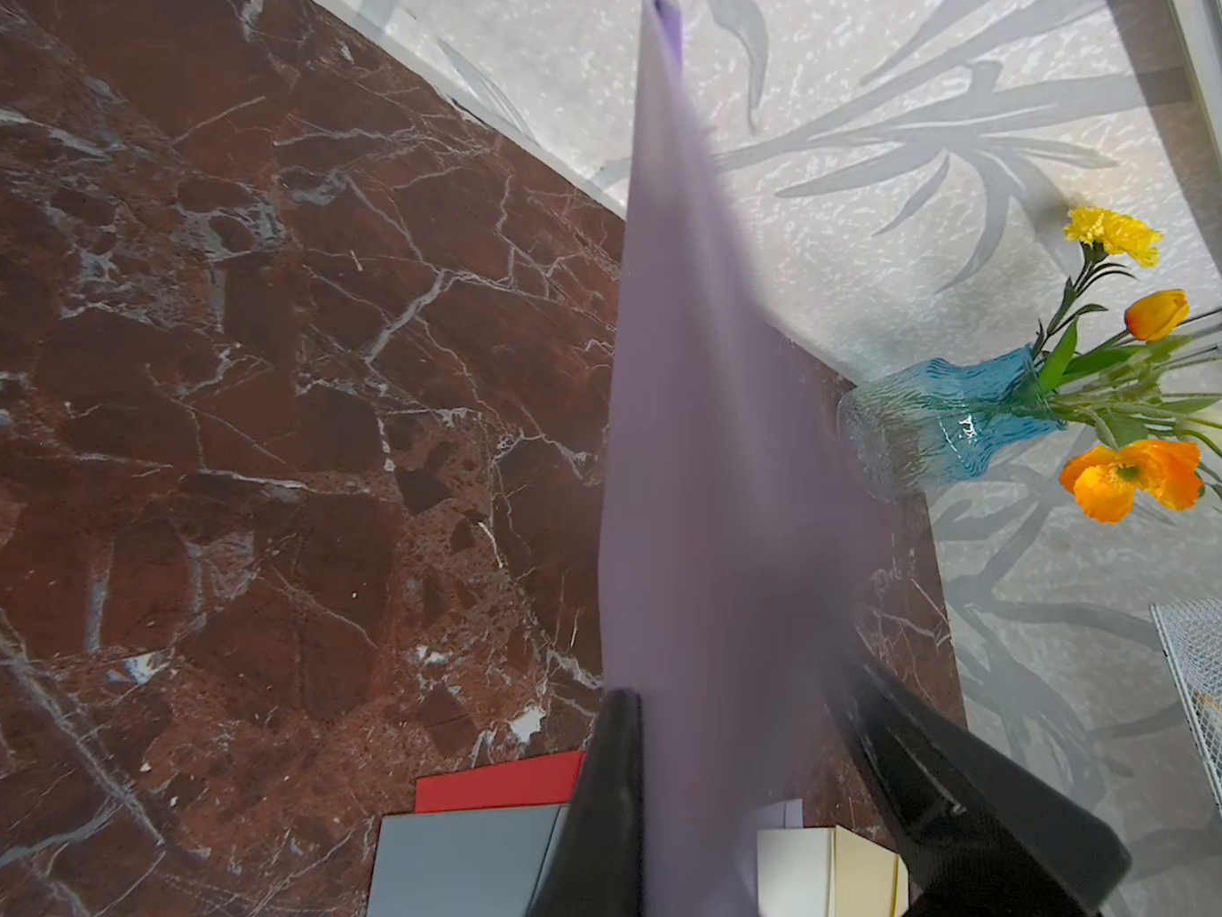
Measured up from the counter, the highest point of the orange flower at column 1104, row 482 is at 28.0 cm.
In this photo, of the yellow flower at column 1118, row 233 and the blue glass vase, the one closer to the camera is the yellow flower.
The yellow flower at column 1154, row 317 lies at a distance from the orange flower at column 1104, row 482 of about 16.4 cm.
